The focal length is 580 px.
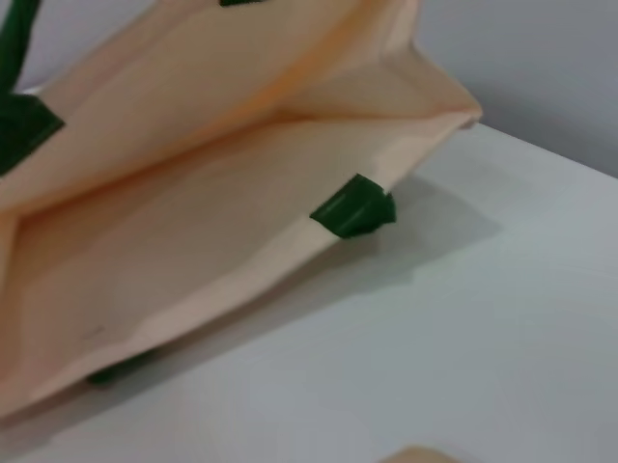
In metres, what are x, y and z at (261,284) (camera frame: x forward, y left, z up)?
(0.315, 0.029, -0.028)

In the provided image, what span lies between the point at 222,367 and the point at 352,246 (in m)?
0.107

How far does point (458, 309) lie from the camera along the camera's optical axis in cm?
29.3

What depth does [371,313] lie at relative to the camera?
0.300m

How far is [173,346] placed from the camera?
0.303 metres

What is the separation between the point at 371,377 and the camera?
26.8 cm

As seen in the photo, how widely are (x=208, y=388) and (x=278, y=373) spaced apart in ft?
0.111

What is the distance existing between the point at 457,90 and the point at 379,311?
0.420 feet

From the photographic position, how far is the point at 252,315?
0.312 metres

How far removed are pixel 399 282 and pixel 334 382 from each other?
73mm

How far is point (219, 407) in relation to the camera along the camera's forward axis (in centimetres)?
26.8

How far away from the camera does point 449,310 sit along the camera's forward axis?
0.294 meters

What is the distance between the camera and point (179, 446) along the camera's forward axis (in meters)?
0.255

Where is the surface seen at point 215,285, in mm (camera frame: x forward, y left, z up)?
(321, 55, -29)

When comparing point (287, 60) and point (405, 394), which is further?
point (287, 60)

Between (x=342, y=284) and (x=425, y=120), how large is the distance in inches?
4.24

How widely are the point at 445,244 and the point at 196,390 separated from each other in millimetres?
158

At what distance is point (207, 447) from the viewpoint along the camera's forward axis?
0.252 meters

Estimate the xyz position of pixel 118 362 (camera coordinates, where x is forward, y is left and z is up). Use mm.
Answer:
(294, 99, -65)
